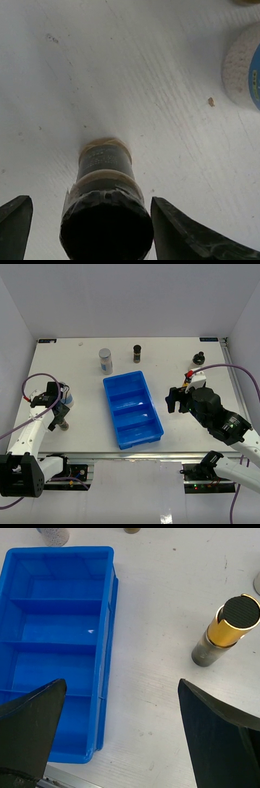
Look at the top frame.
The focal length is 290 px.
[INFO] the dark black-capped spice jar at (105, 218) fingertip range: 29 millimeters
